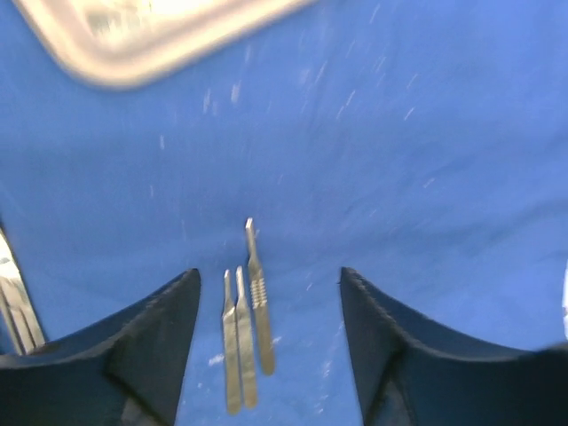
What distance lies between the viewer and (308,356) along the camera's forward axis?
0.929 ft

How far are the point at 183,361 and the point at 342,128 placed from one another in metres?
0.186

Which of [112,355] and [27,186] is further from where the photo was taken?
[27,186]

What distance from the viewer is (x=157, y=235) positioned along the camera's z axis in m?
0.218

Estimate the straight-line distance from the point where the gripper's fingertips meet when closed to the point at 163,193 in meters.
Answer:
0.104

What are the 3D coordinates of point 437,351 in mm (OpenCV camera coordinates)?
(27, 25, 63)

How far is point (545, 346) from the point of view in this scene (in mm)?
399

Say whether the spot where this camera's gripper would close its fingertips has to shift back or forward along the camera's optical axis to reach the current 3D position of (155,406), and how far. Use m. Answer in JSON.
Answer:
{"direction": "back", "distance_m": 0.053}

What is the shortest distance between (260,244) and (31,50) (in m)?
0.168

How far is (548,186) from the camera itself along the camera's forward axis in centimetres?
33.0

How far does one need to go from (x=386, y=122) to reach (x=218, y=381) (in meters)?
0.232

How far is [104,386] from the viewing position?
68 mm

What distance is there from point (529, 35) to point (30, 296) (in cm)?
41.6

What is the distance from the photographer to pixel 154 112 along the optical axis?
0.671 feet

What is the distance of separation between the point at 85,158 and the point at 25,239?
0.186 feet

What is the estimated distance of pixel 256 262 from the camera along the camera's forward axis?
0.790 feet

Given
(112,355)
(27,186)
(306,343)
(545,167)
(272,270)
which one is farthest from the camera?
(545,167)

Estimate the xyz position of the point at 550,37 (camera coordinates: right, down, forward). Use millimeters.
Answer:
(226, -154, 297)

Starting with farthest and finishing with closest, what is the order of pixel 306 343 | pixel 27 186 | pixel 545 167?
pixel 545 167 > pixel 306 343 > pixel 27 186

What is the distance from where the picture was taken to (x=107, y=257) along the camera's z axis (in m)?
0.211

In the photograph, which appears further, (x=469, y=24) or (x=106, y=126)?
(x=469, y=24)

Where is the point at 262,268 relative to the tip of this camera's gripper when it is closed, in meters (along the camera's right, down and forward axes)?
(-0.011, 0.013, 0.097)

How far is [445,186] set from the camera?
286mm

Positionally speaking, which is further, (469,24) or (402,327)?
(469,24)

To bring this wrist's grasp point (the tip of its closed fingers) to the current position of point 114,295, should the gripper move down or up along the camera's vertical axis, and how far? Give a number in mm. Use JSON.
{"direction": "down", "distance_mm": 26}

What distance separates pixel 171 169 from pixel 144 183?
1.8 centimetres

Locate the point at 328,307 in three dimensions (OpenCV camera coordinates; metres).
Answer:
(0.031, 0.073, 0.278)
